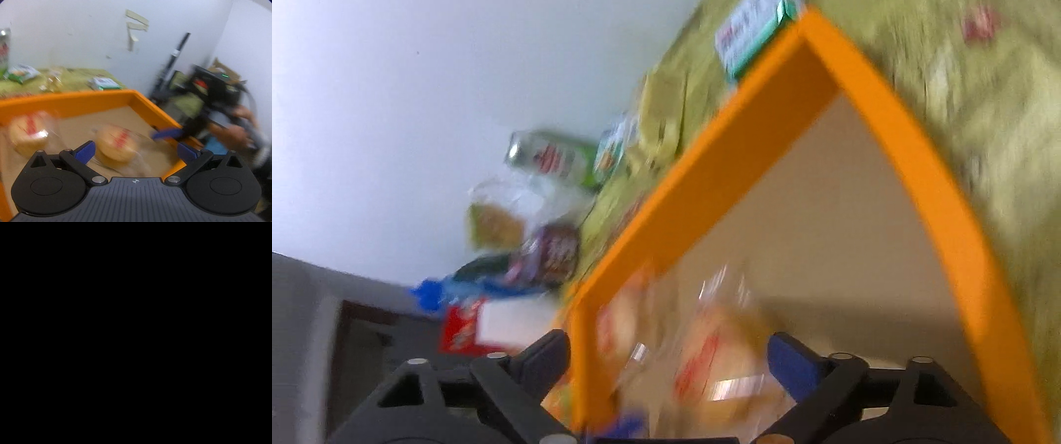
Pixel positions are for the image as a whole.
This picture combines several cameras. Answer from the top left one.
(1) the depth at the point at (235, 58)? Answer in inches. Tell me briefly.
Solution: Along the camera's viewing axis, the point at (235, 58) is 49.2 in out.
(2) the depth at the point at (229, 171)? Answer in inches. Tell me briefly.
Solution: Along the camera's viewing axis, the point at (229, 171) is 2.2 in out.
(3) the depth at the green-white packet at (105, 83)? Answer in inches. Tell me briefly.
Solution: Along the camera's viewing axis, the green-white packet at (105, 83) is 15.0 in out.
